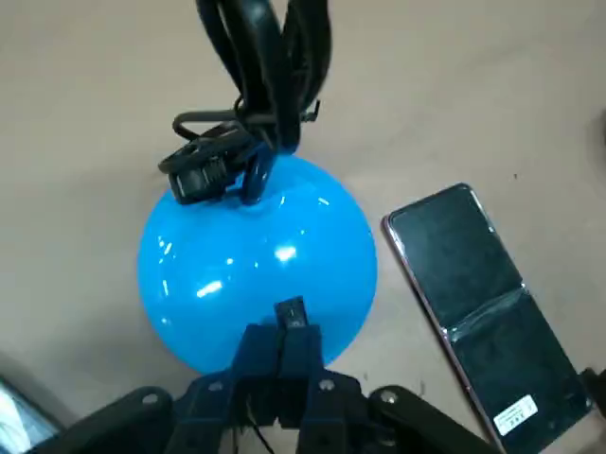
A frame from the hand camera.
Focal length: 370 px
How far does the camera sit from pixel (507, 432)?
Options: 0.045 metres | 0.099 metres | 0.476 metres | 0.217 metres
0.217 metres

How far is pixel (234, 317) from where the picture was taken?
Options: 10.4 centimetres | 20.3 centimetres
20.3 centimetres

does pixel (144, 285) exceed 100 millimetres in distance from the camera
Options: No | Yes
Yes

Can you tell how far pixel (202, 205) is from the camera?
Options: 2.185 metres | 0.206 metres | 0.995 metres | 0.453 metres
0.206 metres

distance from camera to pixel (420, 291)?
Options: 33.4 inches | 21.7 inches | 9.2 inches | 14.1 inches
9.2 inches

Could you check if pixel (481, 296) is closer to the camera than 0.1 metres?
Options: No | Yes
No

